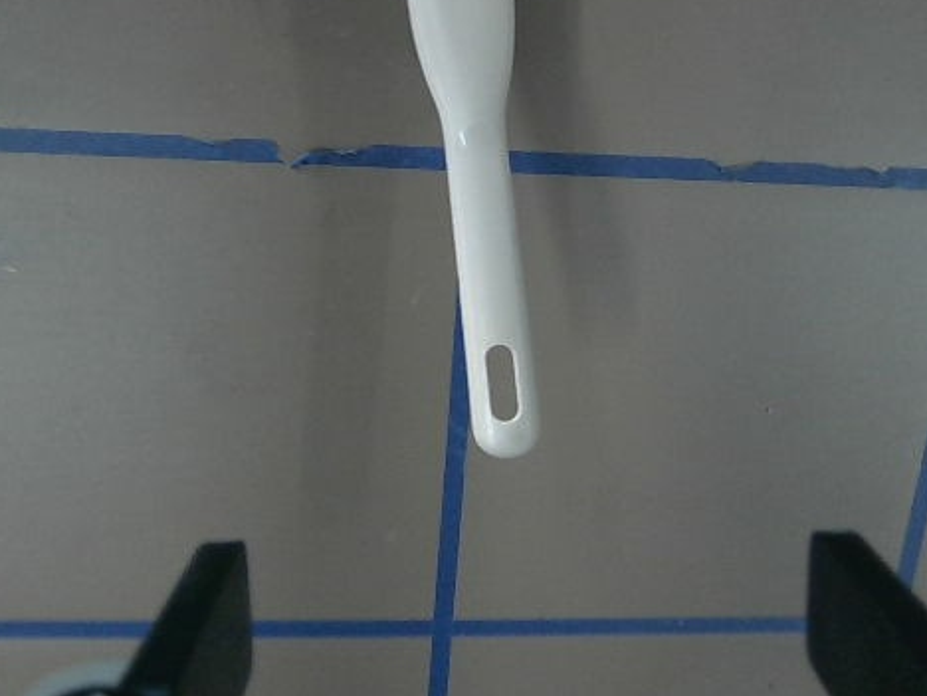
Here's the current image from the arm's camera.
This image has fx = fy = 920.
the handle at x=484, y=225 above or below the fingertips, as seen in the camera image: above
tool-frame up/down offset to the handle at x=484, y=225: up: 40 millimeters
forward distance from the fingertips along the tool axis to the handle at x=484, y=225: 177 millimeters
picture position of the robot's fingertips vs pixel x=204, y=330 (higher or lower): lower
